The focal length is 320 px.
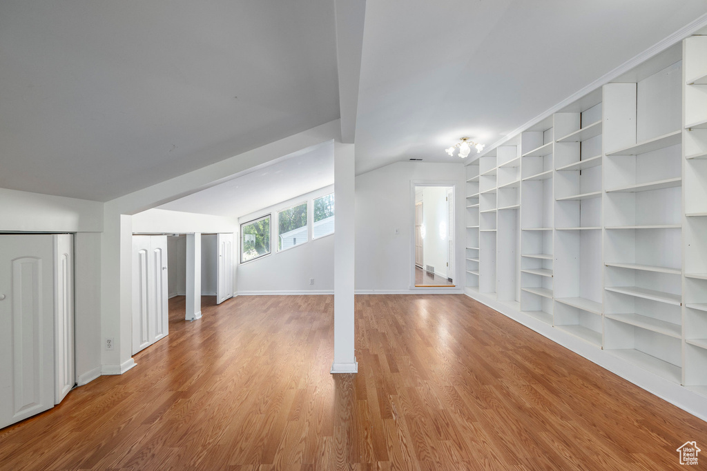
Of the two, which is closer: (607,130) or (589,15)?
(589,15)

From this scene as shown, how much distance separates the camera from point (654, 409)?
87.7 inches

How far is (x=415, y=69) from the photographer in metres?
2.47

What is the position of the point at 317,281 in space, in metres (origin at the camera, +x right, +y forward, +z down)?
(-0.74, 6.64, 0.95)

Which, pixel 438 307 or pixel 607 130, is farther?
pixel 438 307

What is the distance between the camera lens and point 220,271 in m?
5.66

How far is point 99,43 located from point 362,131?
2688 millimetres

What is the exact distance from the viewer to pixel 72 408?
89.9 inches

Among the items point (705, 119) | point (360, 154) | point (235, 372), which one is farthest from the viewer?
point (360, 154)

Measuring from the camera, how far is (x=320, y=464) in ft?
5.68

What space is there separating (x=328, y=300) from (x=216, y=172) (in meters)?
3.70

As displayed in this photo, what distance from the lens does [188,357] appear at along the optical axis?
3252mm

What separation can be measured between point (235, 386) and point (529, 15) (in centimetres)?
337

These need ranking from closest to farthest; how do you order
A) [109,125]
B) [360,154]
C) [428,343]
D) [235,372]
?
[109,125] → [235,372] → [428,343] → [360,154]

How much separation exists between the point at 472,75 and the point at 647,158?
1.73 meters

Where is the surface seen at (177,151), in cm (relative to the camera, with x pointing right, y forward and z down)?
(-130, 239, -62)

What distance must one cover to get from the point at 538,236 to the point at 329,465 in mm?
4079

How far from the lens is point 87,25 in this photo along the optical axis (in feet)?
3.73

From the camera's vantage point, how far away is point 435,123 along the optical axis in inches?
160

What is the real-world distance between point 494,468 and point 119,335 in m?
3.04

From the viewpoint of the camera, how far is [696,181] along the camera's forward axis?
221 centimetres

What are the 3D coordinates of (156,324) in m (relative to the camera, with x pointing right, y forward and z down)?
(-2.24, 3.69, 1.01)

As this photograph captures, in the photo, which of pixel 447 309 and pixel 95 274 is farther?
pixel 447 309
